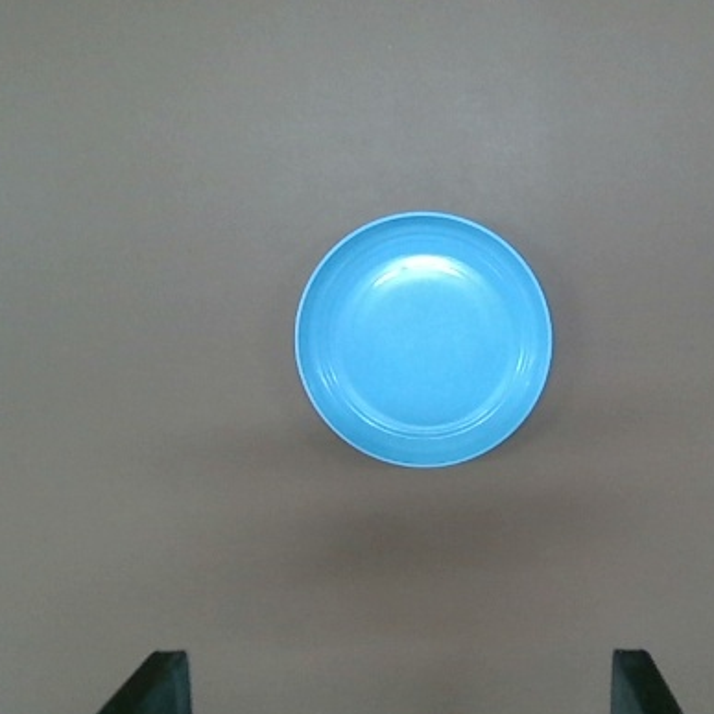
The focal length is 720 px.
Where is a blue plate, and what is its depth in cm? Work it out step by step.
Pixel: (423, 340)
Opposite edges: (294, 340), (552, 340)
Apparent span = 552 - 294 = 258 px
Actual span ≈ 19.8 cm
Distance from the camera = focal length * actual span / apparent span = 720 * 19.8 / 258 = 55.3 cm
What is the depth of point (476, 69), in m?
0.54
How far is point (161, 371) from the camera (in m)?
0.57
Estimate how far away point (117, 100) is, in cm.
53.5
